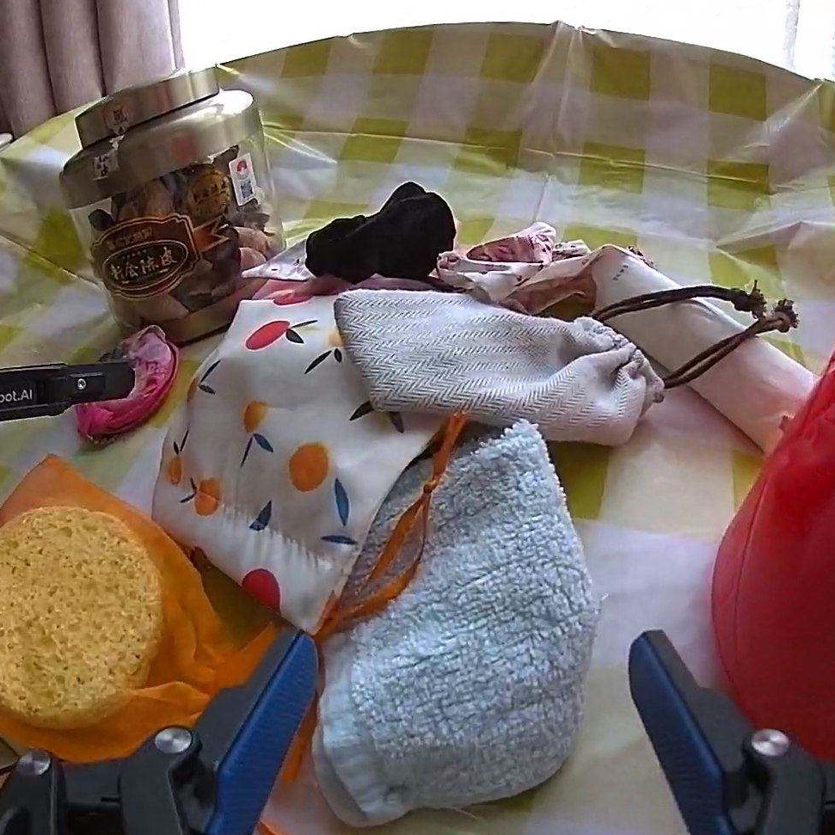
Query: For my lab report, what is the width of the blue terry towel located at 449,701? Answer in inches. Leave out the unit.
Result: 2.4
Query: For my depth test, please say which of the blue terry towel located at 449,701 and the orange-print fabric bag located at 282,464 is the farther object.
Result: orange-print fabric bag
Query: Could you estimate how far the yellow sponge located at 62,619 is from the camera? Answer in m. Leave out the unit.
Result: 0.127
